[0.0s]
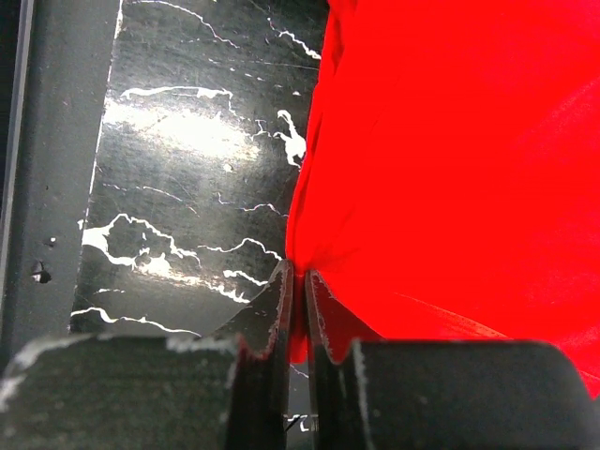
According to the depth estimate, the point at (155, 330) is seventeen centimetres from the camera.
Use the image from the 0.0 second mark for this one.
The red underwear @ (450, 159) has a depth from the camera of sixteen centimetres.
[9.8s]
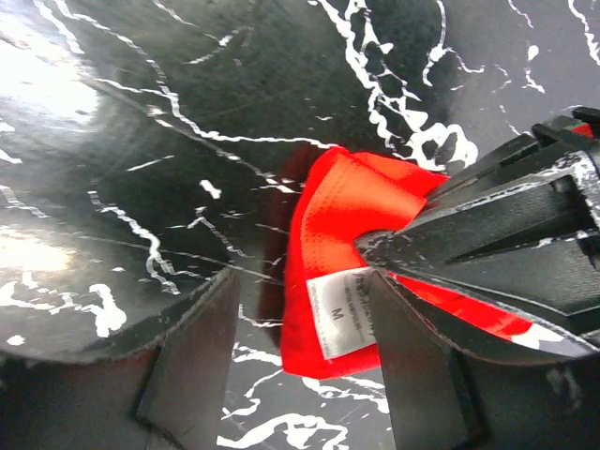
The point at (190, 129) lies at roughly thirteen centimetres from the camera.
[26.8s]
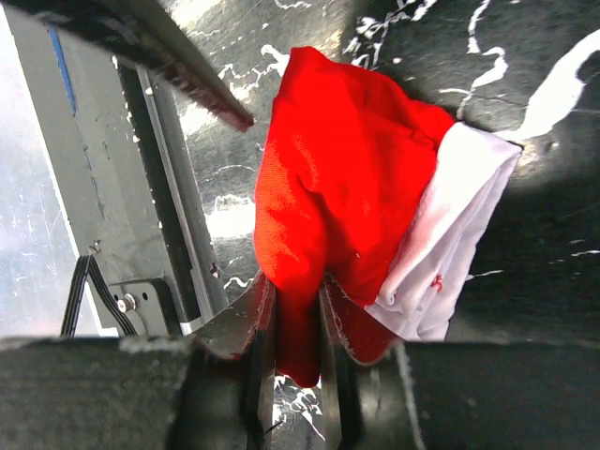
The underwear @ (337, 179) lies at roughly eleven centimetres from the camera.
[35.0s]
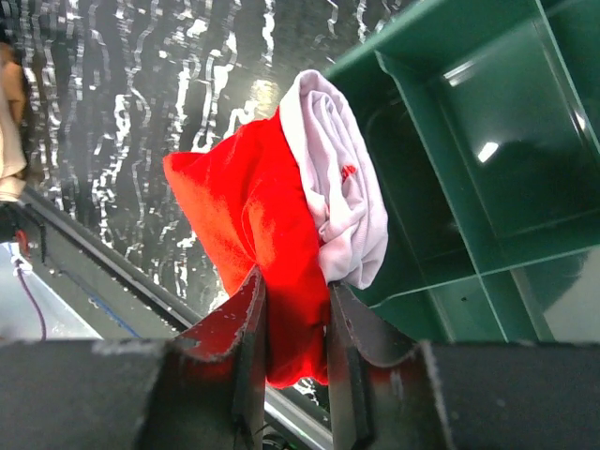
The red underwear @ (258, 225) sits twelve centimetres from the camera.
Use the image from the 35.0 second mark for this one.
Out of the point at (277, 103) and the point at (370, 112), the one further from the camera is the point at (277, 103).
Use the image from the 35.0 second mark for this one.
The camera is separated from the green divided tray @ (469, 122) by twenty-two centimetres.
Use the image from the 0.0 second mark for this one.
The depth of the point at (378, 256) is sixteen centimetres.
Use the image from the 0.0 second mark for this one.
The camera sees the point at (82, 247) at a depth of sixteen centimetres.
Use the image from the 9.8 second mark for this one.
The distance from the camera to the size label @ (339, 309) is fourteen centimetres.
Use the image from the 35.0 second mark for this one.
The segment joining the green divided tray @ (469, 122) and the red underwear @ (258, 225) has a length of sixteen centimetres.
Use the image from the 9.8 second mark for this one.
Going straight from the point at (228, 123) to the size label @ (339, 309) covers eight centimetres.
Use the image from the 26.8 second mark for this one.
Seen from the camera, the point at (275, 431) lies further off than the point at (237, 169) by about three centimetres.
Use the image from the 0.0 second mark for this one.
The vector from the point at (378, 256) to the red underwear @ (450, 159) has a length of five centimetres.
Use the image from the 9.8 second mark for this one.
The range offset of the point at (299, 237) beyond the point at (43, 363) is ten centimetres.
